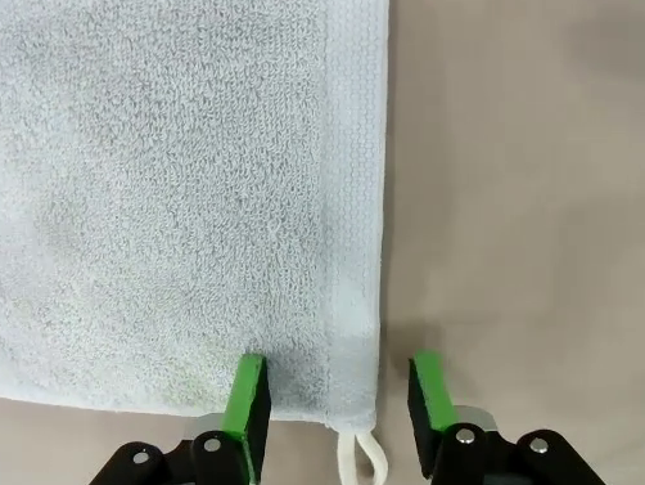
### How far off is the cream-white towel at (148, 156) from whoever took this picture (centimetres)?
13 centimeters

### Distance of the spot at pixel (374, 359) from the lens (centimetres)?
16 centimeters

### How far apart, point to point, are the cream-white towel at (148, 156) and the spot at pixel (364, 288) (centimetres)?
8 centimeters

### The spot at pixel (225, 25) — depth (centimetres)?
12 centimeters

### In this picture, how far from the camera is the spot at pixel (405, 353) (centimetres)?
15 centimeters

